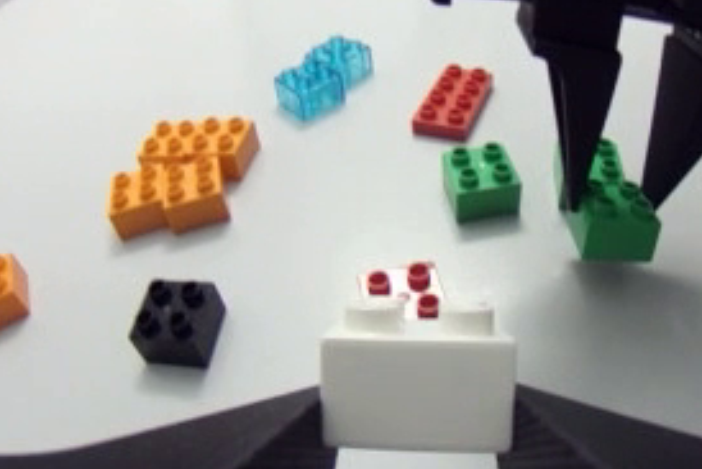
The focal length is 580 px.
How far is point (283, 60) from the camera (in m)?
0.400
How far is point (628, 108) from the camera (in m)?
0.334
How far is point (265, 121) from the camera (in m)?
0.345
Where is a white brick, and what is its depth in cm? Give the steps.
Pixel: (418, 380)
Edges: (321, 377), (515, 382)
Apparent span = sqrt((515 - 321)^2 + (382 - 377)^2) = 194 px
Real span: about 3.3 cm
Depth = focal length * real span / apparent span = 580 * 3.3 / 194 = 9.9 cm
